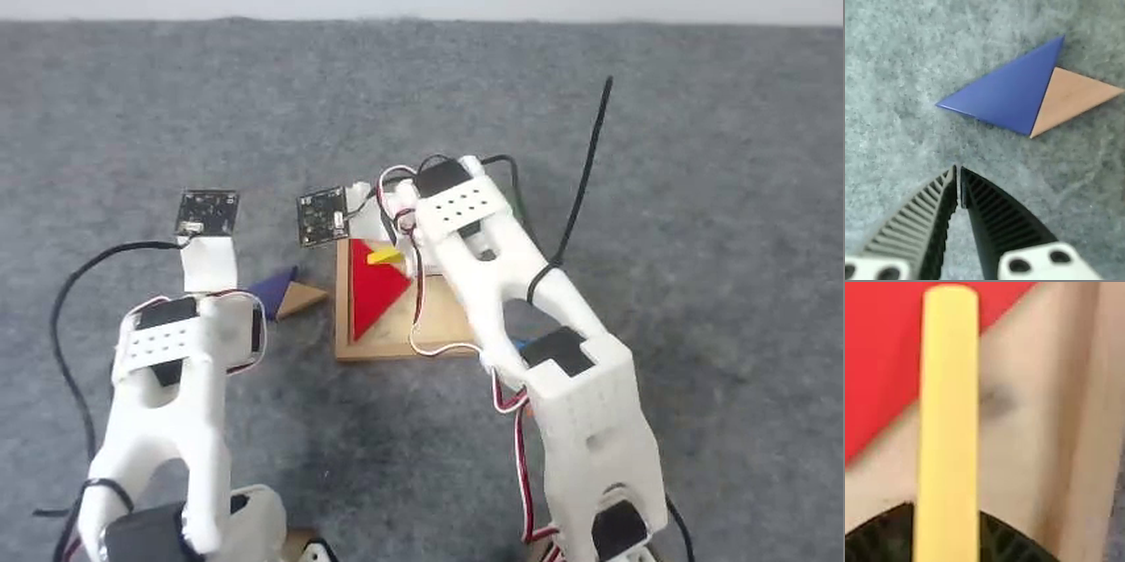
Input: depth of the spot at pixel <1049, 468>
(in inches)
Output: 6.0 inches
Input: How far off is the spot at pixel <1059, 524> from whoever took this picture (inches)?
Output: 6.1 inches
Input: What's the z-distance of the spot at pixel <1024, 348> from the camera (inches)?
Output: 5.5 inches
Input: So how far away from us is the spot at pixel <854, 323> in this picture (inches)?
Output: 4.7 inches
